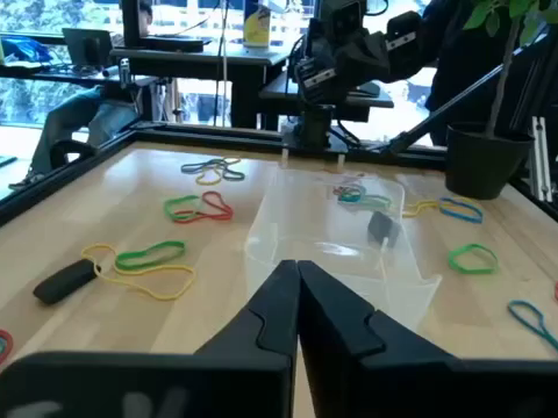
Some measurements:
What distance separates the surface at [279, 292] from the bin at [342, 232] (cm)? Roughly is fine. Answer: 39
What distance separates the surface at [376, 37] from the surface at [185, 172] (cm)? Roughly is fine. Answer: 35
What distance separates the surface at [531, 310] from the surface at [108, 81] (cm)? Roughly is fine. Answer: 205
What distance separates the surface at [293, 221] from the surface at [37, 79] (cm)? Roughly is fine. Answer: 202
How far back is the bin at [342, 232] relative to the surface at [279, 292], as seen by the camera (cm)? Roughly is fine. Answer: 38
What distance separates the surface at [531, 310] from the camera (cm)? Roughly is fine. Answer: 37
